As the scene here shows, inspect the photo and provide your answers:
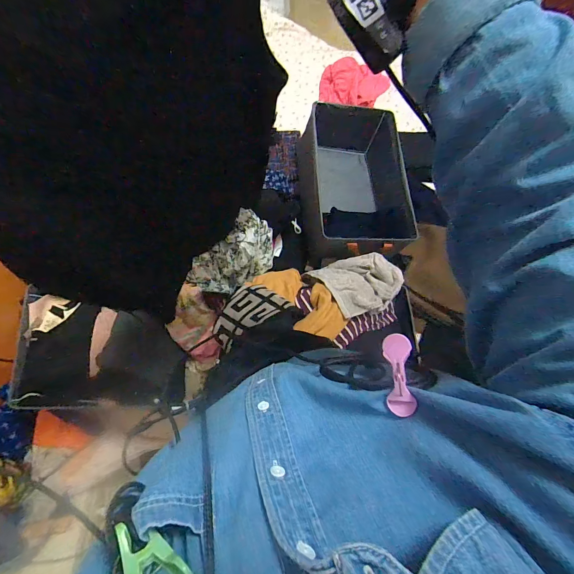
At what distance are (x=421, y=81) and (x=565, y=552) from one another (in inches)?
12.12

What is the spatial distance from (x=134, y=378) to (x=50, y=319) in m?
0.250

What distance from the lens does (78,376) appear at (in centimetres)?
80.0

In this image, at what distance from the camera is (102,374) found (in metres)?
0.827

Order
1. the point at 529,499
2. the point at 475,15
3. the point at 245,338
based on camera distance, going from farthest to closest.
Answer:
1. the point at 245,338
2. the point at 475,15
3. the point at 529,499

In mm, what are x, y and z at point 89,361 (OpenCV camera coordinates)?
(-514, 192, 813)

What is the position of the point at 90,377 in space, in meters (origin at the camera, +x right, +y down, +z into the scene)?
(-0.510, 0.234, 0.811)

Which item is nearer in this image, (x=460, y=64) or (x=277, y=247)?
(x=460, y=64)

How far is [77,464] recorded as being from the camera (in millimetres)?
842

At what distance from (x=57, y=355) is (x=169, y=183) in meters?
0.509

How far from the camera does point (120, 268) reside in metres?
0.821

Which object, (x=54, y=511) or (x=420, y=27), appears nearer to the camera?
(x=420, y=27)

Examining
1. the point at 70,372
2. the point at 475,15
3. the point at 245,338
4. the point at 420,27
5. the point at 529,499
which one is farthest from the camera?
the point at 70,372

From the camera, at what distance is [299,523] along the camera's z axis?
0.641 feet

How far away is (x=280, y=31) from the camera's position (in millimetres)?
1383

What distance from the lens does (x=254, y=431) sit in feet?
0.921

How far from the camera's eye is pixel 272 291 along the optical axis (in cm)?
77.9

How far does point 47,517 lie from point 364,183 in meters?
1.378

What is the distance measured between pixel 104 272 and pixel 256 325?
0.426 m

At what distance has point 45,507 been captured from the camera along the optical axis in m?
0.812

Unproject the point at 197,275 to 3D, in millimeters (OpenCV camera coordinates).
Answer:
(-247, -33, 865)

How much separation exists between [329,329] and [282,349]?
12.7 centimetres
